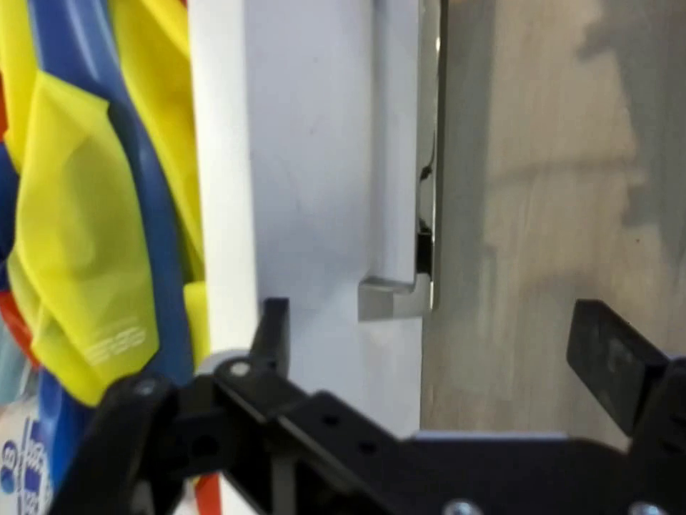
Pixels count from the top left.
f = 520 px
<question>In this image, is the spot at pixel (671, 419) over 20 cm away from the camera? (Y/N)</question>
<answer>N</answer>
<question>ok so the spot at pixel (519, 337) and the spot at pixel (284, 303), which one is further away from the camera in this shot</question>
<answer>The spot at pixel (519, 337)</answer>
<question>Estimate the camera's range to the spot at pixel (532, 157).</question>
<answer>~73.8 cm</answer>
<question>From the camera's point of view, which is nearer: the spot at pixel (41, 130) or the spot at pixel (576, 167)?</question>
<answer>The spot at pixel (41, 130)</answer>
